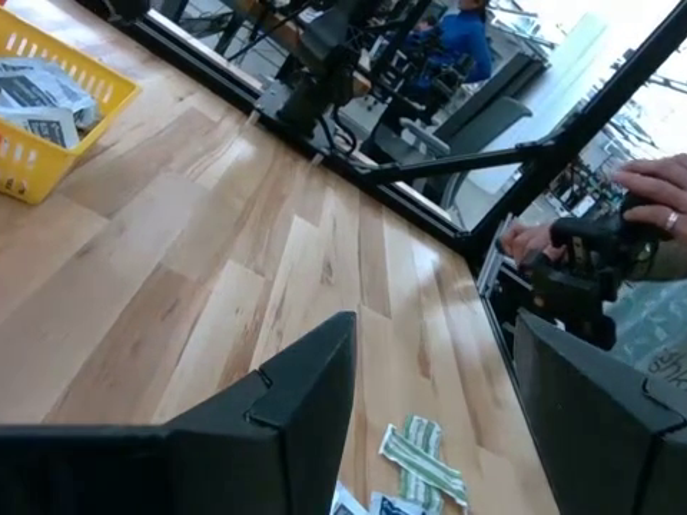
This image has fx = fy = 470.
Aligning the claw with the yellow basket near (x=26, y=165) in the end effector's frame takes 24 cm left and 1 cm up.
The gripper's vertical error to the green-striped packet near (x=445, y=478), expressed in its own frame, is 23 cm down.
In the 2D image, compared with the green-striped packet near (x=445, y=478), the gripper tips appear higher.
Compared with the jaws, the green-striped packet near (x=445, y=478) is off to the right.
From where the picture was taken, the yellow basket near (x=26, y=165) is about 29 cm away.
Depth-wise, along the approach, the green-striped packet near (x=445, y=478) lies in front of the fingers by 18 cm.
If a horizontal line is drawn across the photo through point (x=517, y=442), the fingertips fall above it.
